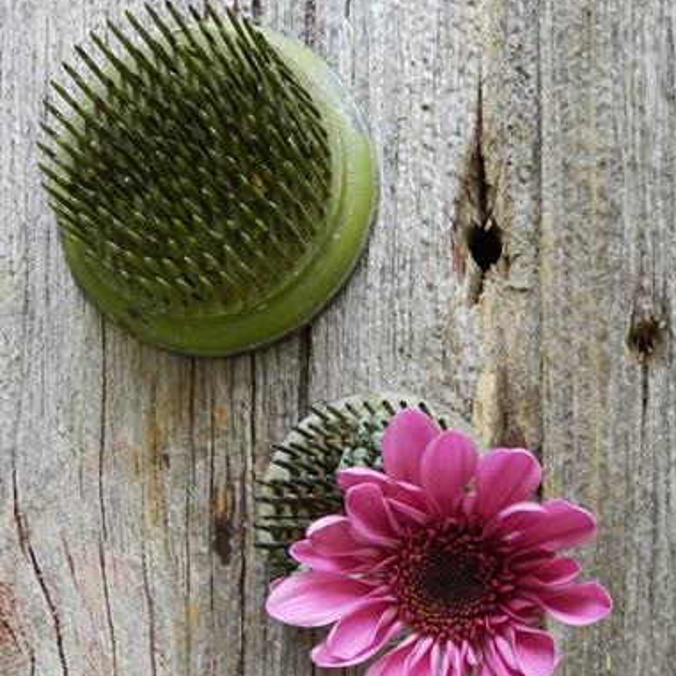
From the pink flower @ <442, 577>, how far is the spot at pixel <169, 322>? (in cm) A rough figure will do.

Roughly 8 cm in a straight line.

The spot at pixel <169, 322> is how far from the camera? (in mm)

The camera is 388 mm from the spot at pixel <169, 322>.

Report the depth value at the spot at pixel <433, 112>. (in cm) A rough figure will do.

About 39 cm from the camera.

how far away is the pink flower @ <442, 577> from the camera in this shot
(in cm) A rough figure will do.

Around 36 cm.

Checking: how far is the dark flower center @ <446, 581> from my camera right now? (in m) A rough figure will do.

It's 0.36 m away.

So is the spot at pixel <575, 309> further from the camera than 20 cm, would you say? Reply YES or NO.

YES

